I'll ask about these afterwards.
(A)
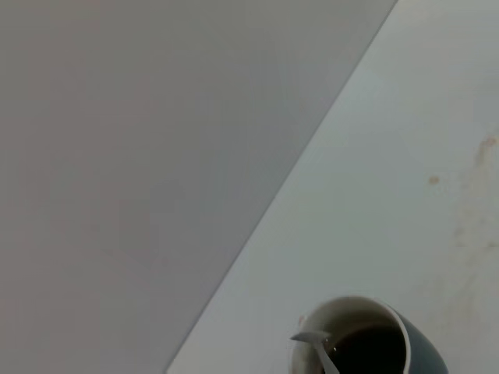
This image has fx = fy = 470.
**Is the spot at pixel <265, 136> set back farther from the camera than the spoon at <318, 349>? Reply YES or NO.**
YES

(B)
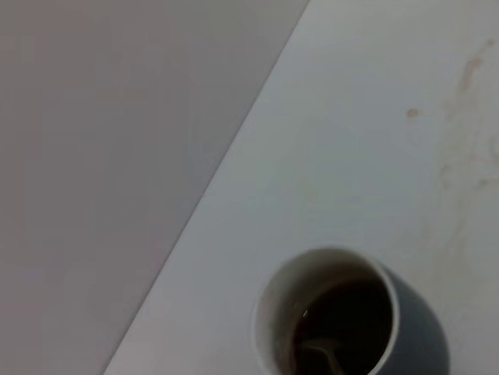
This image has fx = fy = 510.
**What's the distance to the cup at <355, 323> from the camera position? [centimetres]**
32.2 cm

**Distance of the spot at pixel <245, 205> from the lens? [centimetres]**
45.2 cm

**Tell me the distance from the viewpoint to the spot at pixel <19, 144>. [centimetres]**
34.6 cm

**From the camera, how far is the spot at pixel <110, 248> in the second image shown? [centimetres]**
41.8 cm

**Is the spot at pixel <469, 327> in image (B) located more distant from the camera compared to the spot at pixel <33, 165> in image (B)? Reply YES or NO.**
NO

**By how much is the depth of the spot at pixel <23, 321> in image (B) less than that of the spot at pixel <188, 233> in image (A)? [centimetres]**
10.7 cm

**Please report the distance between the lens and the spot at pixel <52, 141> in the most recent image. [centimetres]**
36.5 cm

